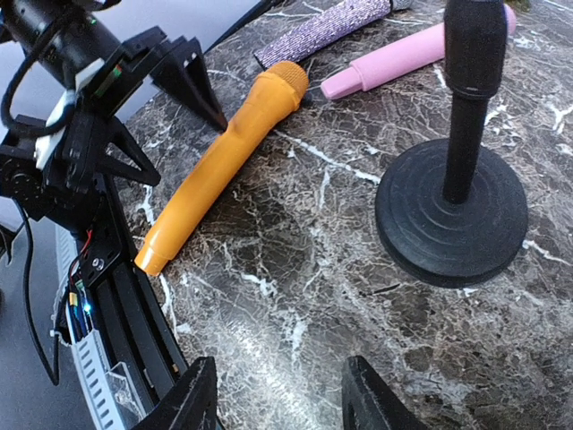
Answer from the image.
I need to know which is nearer the camera, the spot at (439,258) or the spot at (329,252).
=> The nearer one is the spot at (439,258).
From the camera, how far is the spot at (399,160)?
=> About 8.0 inches from the camera.
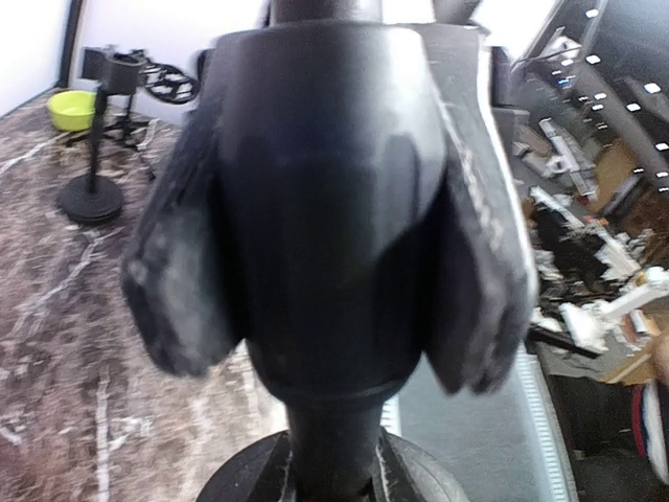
I need to know which is nearer the camera, the spot at (470,482) or the spot at (39,103).
=> The nearer one is the spot at (470,482).
From the camera, how far is the spot at (55,342)?
=> About 12.2 inches from the camera.
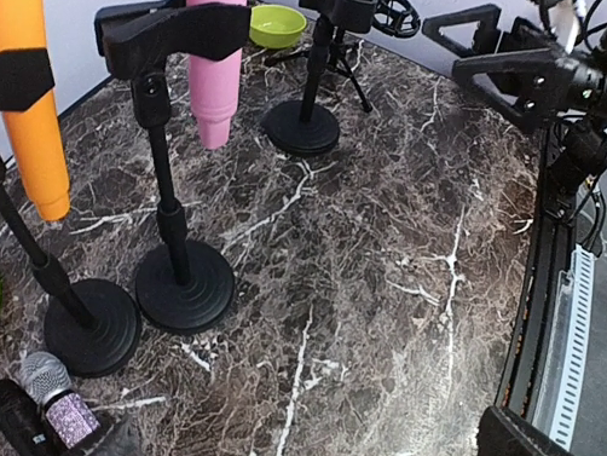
I need to know which is nearer the camera, the spot at (17,271) or the spot at (541,238).
=> The nearer one is the spot at (17,271).
From the camera, how far is the spot at (242,175)?
=> About 21.1 inches from the camera.
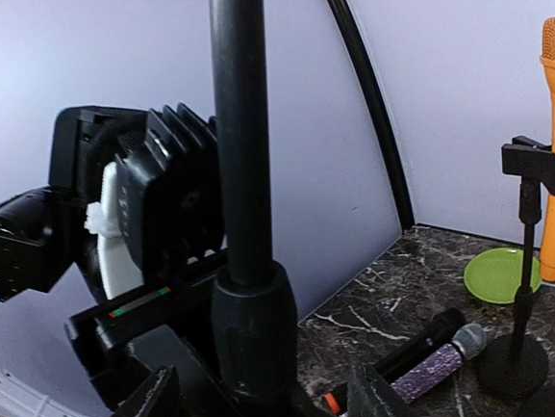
I need to know which is nearer the camera, the spot at (331,265) or the spot at (135,19).
=> The nearer one is the spot at (135,19).
From the camera, how far is the spot at (405,368)?
=> About 16.1 inches from the camera.
